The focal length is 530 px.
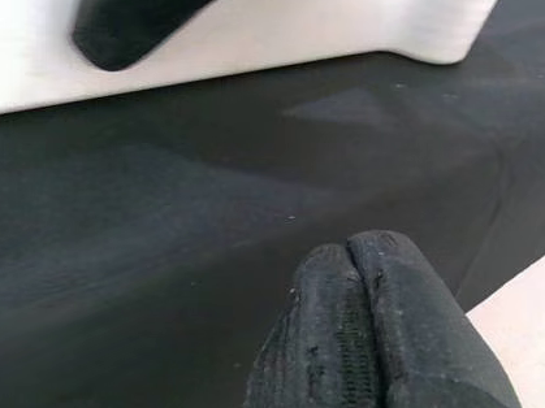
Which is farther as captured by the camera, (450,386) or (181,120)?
(181,120)

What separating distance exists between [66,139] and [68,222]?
0.028 meters

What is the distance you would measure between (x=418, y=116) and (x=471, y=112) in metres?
0.030

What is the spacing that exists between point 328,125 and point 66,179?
0.089 m

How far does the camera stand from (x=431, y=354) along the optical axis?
6.0 centimetres

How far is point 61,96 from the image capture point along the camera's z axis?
14.9 centimetres

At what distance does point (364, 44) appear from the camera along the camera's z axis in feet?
0.738

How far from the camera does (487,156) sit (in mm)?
202

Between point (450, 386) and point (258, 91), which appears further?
point (258, 91)

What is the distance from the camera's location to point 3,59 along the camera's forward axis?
130 millimetres

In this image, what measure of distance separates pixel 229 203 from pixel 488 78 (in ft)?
0.547

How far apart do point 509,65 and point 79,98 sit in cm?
22.0

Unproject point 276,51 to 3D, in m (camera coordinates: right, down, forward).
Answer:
(0.002, -0.056, 0.196)

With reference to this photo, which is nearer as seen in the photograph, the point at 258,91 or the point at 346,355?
the point at 346,355

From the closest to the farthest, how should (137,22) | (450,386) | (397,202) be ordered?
1. (450,386)
2. (137,22)
3. (397,202)

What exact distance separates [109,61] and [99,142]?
2.3 cm

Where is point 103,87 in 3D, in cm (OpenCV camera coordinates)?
(-4.8, -3.3, 15.6)

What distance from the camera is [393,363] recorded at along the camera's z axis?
2.35 inches

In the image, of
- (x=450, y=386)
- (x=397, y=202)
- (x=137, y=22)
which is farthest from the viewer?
(x=397, y=202)

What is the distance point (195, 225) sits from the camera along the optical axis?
0.464ft

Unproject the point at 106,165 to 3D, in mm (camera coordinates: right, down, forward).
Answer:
(-44, -10, 146)

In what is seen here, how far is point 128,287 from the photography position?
0.126 meters

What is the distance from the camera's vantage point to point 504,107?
0.761 feet
